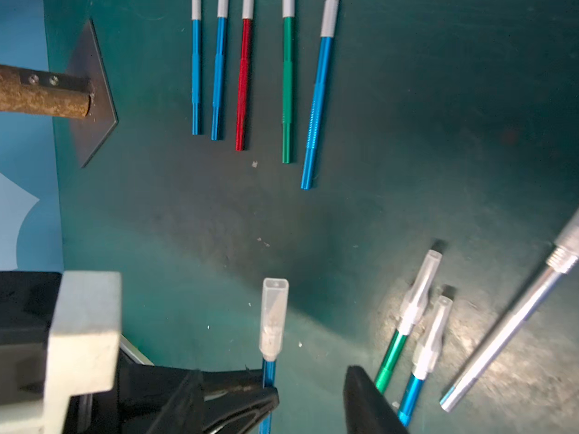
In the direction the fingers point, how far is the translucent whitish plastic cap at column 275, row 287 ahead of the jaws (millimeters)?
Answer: approximately 53 millimetres
